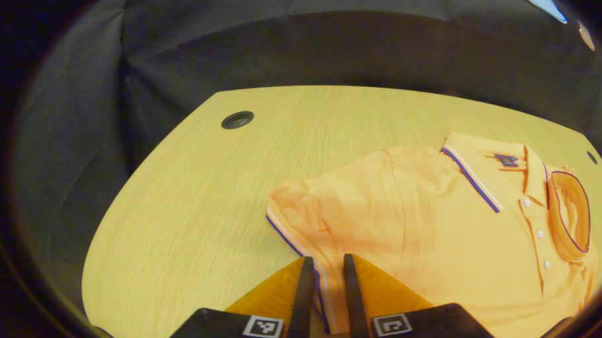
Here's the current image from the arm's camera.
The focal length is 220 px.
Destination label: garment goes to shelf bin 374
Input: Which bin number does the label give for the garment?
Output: The label says the garment goes to bin 374.
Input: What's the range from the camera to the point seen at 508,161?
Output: Maybe 0.19 m.
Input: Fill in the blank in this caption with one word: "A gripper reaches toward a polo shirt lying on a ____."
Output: table
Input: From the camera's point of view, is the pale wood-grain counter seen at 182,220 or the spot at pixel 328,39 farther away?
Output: The spot at pixel 328,39 is the more distant one.
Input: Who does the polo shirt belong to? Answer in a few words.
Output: Can't tell from the photo.
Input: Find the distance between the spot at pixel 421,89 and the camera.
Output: That's 0.36 m.
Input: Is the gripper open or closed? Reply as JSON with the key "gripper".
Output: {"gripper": "open"}
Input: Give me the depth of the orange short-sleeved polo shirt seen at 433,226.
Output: 0.15 m or so.
